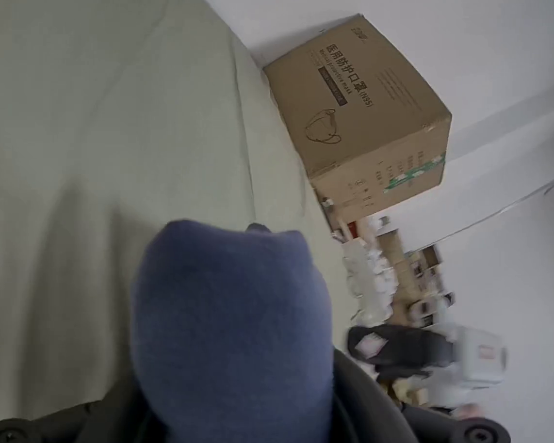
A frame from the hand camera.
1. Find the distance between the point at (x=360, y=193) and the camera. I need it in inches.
Approx. 39.2 in
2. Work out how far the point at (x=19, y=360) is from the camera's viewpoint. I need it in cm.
Approx. 7.6 cm
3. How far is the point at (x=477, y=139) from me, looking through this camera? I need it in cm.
Approx. 187.6 cm
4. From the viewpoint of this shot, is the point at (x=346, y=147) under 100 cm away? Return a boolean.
True
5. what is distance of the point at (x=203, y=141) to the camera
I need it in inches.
Approx. 12.6 in
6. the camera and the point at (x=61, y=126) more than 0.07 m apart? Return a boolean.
True
